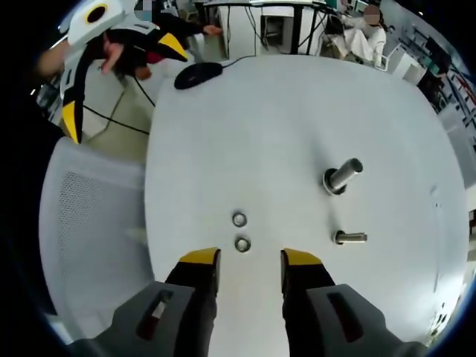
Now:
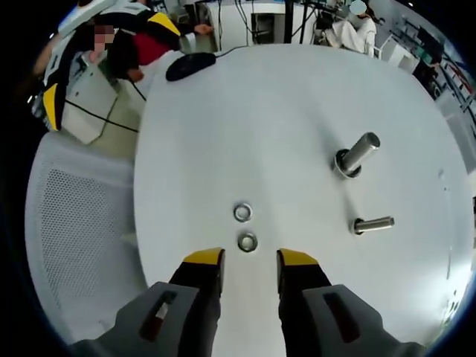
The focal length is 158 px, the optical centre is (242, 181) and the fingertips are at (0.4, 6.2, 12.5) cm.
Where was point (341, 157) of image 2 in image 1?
[329, 175]
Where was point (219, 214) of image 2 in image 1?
[218, 219]
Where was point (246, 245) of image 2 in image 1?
[241, 246]
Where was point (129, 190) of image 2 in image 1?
[140, 191]
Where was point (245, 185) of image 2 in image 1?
[242, 195]
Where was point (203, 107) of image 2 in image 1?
[209, 120]
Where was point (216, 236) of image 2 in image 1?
[215, 238]
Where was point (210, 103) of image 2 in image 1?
[216, 116]
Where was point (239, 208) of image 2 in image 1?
[237, 215]
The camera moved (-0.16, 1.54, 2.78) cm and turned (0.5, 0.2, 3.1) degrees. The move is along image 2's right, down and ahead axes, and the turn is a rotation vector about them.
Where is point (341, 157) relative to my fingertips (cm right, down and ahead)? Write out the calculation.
Same point in image 1: (329, 175)
Lens distortion: too large to triangulate
Depth ≈ 14.5 cm
Right of the camera ≈ 10.6 cm
Down from the camera ≈ -2.6 cm
Offset = (right, down, depth) − fingertips = (10.6, -2.6, 14.5) − (0.4, 6.2, 12.5) = (10.2, -8.8, 2.0) cm
Between the fingers? no
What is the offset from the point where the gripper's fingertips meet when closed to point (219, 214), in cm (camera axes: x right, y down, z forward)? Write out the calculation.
Same point in image 1: (218, 219)
Lens distortion: small
Corrected for the turn = (218, 219) rotated by (-0.5, -0.2, -3.1) degrees = (220, 222)
Parallax in y = 222 − 214 = 8 px, too small to triangulate
Depth ≈ 15.5 cm
Right of the camera ≈ -2.4 cm
Down from the camera ≈ 3.3 cm
Offset = (right, down, depth) − fingertips = (-2.4, 3.3, 15.5) − (0.4, 6.2, 12.5) = (-2.8, -2.9, 3.0) cm
Between the fingers? no
